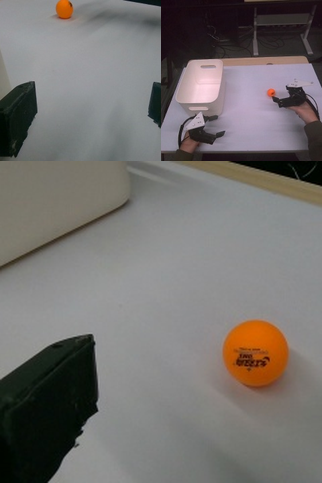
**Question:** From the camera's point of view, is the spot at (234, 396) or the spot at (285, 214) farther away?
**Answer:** The spot at (285, 214) is further away.

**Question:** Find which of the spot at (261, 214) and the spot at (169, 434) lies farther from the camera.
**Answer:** The more distant is the spot at (261, 214).

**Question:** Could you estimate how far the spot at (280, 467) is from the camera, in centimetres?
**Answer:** Somewhere near 14.5cm.

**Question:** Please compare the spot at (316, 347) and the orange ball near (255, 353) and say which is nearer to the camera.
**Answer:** It's the orange ball near (255, 353).

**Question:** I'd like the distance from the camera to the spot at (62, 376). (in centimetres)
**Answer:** About 7.5cm from the camera.

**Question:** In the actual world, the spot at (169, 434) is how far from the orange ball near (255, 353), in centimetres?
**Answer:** My estimate is 6.8cm.

